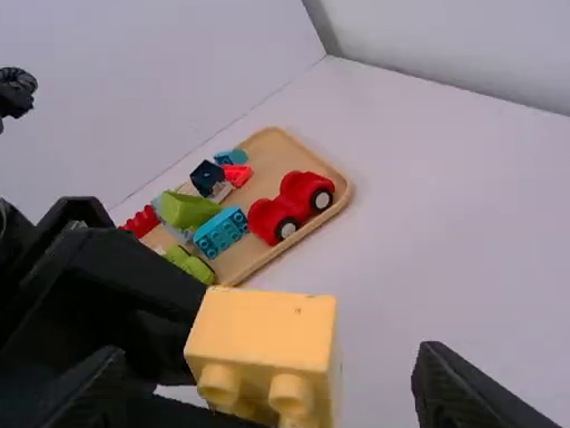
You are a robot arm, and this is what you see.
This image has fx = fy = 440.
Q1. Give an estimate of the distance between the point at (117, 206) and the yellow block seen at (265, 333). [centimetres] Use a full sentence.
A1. The actual distance between the point at (117, 206) and the yellow block seen at (265, 333) is close to 72.9 centimetres.

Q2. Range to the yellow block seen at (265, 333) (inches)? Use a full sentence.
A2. The yellow block seen at (265, 333) is at a depth of 3.8 inches.

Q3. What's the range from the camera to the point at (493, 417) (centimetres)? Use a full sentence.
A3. The distance between the lens and the point at (493, 417) is 6.4 centimetres.

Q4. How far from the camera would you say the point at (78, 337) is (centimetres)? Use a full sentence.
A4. The camera sees the point at (78, 337) at a depth of 12.1 centimetres.

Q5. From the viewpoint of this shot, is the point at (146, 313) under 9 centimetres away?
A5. No.

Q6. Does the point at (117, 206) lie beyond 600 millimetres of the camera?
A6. Yes.

